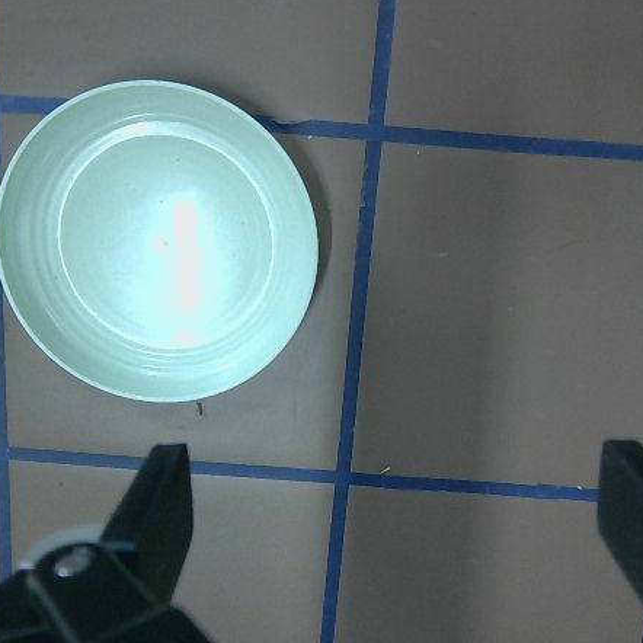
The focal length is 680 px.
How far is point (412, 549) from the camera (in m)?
0.493
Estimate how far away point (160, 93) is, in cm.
40.1
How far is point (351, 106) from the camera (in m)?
0.422
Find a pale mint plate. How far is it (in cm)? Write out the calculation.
Location: (156, 227)
Opposite edges: (155, 82), (155, 400)
Size in pixels = 400 - 82 = 318 px
True size ≈ 19.8 cm
Depth = focal length · true size / size in pixels = 680 · 19.8 / 318 = 42.3 cm
